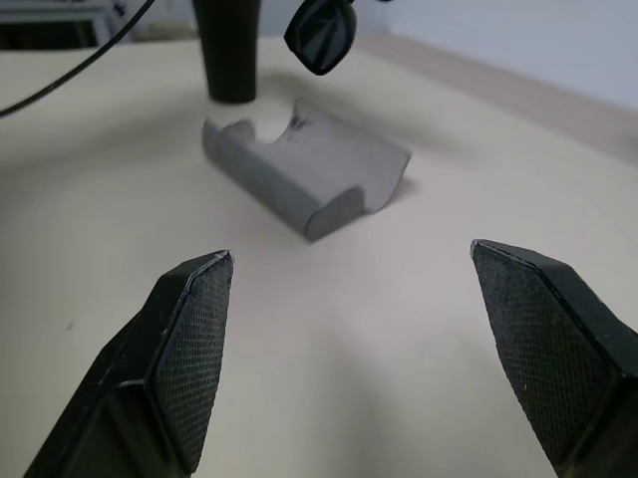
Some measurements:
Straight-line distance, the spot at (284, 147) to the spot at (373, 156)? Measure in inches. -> approx 4in
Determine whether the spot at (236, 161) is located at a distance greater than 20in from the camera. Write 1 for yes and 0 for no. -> 0
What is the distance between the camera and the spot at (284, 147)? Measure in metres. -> 0.39m from the camera.
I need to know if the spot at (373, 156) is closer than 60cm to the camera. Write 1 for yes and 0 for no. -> 1
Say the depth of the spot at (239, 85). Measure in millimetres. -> Approximately 468mm.
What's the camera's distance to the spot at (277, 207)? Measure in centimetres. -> 29cm or so.
